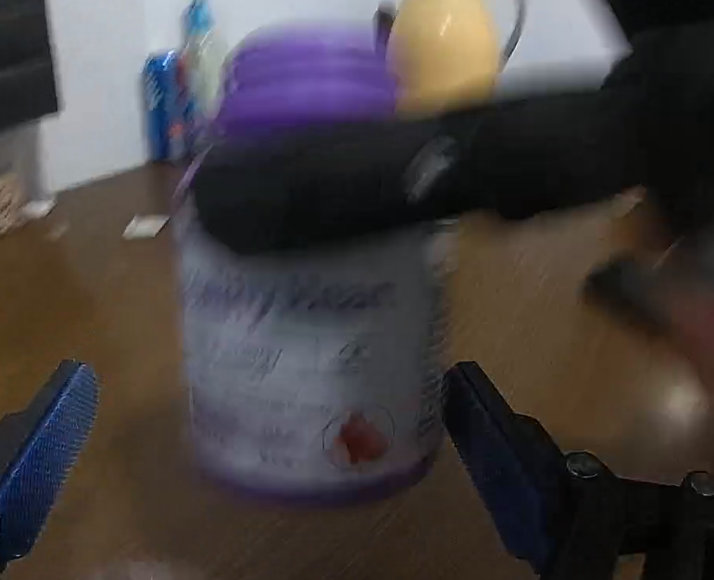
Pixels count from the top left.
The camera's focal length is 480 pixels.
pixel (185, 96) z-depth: 0.627 m
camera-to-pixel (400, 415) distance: 0.090 m
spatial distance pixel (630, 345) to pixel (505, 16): 1.174 m
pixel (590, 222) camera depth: 0.516 m
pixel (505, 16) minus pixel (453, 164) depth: 1.097 m
